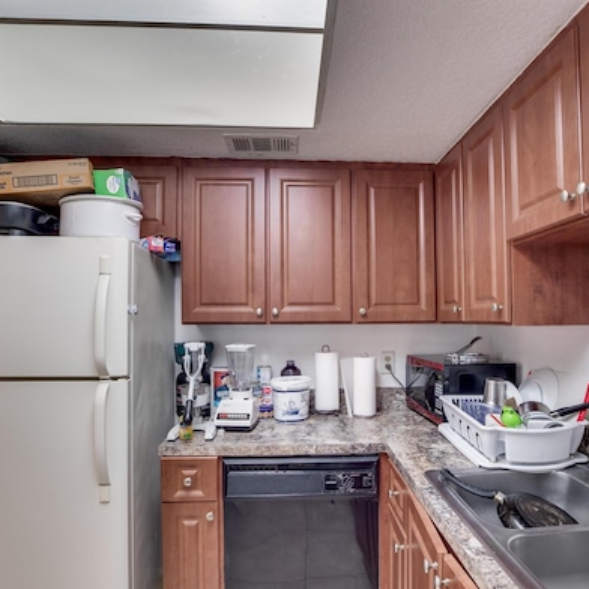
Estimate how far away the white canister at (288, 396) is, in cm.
188.7
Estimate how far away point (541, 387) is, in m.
1.649
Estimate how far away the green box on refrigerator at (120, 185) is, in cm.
165.4
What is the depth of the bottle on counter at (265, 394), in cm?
199.0
